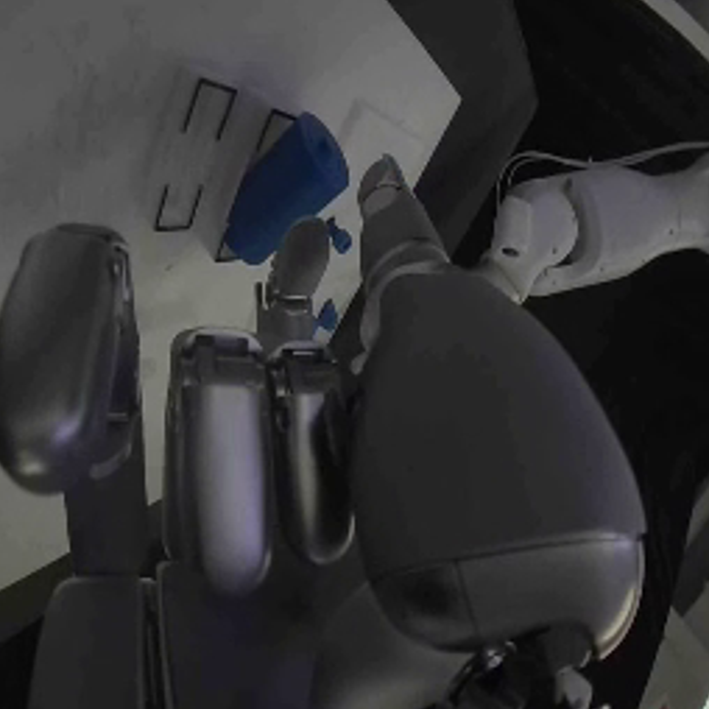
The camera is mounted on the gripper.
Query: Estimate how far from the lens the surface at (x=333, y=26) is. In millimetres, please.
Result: 157
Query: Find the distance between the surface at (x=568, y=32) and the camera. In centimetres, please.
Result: 92.4
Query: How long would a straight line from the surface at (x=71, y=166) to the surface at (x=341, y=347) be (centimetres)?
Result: 38.7
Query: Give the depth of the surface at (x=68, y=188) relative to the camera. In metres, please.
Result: 0.107
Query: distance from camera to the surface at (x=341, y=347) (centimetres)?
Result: 47.8
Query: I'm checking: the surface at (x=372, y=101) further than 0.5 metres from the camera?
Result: No.
